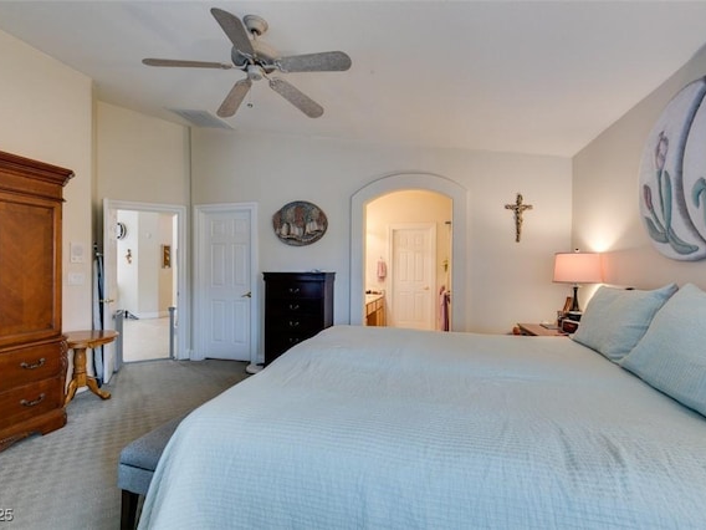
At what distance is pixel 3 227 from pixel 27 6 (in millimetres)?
1478

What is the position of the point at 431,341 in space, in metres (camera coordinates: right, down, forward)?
(0.50, 0.49, 2.30)

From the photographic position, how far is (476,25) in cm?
202

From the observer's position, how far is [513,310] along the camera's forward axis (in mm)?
3881

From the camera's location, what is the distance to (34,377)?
2398 millimetres

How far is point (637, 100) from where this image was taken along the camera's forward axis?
8.48 ft

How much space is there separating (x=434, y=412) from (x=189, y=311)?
4138mm

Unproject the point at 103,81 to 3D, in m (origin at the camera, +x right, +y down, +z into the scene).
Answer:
(-2.38, -1.74, 3.29)

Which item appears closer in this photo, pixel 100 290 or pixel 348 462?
pixel 348 462

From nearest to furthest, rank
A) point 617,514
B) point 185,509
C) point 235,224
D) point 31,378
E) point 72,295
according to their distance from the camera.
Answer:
point 617,514 → point 185,509 → point 31,378 → point 72,295 → point 235,224

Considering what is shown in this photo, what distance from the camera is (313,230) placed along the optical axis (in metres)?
4.22

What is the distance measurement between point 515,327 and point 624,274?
1.21 metres

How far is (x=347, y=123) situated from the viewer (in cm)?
363

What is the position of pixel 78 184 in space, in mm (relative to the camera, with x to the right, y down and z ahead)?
(-2556, -747, 3209)

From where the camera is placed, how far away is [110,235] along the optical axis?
3.79 metres

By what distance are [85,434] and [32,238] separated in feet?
4.76

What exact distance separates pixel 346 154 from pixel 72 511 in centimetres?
376

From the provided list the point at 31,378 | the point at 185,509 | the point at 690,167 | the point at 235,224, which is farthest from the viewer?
the point at 235,224

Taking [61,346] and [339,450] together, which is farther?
[61,346]

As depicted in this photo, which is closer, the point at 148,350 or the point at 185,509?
the point at 185,509

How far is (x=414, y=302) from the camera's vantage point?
660cm

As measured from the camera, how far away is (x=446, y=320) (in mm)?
5596

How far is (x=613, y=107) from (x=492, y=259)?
168cm
